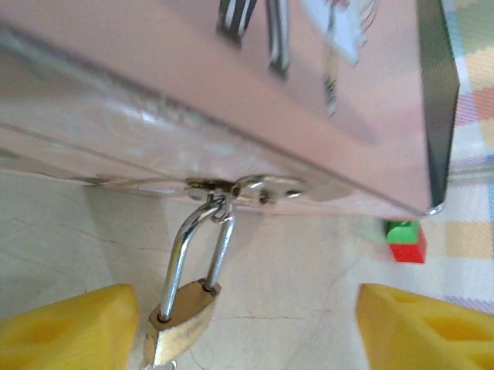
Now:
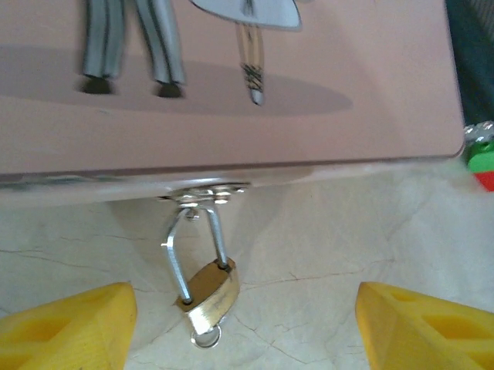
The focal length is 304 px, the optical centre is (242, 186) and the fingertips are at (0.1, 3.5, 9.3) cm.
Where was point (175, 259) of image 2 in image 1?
[178, 264]
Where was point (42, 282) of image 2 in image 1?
out of view
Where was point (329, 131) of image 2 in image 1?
[365, 161]
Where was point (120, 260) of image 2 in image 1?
[81, 262]
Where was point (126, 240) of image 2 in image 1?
[94, 240]
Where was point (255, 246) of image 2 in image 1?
[223, 274]
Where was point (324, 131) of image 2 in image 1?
[362, 159]
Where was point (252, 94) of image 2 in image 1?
[327, 105]
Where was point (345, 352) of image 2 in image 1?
out of view
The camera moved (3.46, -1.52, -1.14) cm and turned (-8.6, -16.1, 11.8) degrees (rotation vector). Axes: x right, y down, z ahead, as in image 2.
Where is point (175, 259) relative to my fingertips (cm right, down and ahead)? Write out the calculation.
Same point in image 1: (178, 264)
Lens distortion: small
With the camera's turn undone = (178, 264) rotated by (8.6, 16.1, -11.8) degrees = (276, 218)
Shift in x = 276 - 175 = 101 px
Pixels from centre = 276 - 242 = 34 px
Depth = (focal length * move right - pixels from centre * move ahead) / shift = (304 * 3.46 - 34 * (-1.14)) / 101 = (1051.84 - (-38.76)) / 101 = 1090.6 / 101 = 10.8 cm
Right of the camera = (x - centre x) * depth / focal length = (175 - 242) * 10.8 / 304 = -2.4 cm
Down from the camera = (y - centre y) * depth / focal length = (259 - 186) * 10.8 / 304 = 2.6 cm
Offset = (right, down, depth) - fingertips = (-2.4, 2.6, 10.8) - (0.1, 3.5, 9.3) = (-2.5, -0.9, 1.5) cm
Between the fingers? no
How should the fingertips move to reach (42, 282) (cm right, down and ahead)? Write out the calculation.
Same point in image 1: out of view, so can't triangulate
Estimated depth: about 12.1 cm
Right of the camera: about -8.1 cm
Down from the camera: about 3.9 cm
Offset = (right, down, depth) - fingertips = (-8.1, 3.9, 12.1) - (0.1, 3.5, 9.3) = (-8.2, 0.4, 2.8) cm
Between the fingers? no
